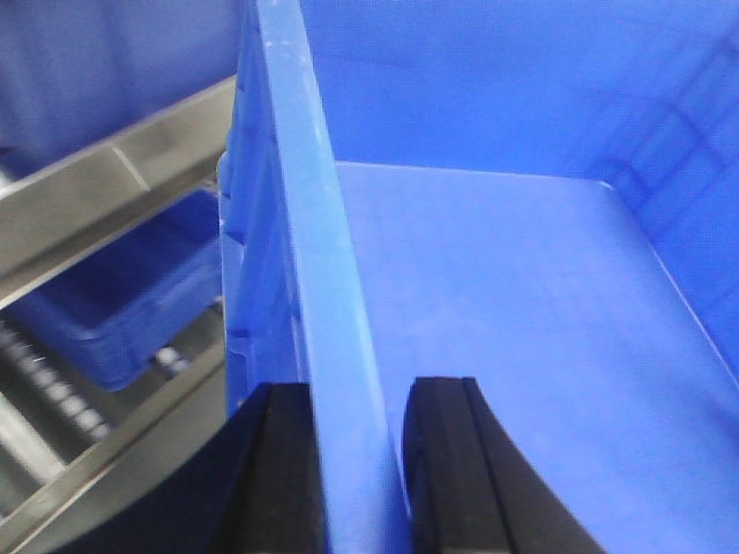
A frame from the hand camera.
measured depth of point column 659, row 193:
0.404 meters
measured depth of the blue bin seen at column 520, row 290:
0.358 meters
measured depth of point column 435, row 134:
0.370 meters
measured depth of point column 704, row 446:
0.326 meters
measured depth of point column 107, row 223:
0.487 meters
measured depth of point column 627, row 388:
0.335 meters
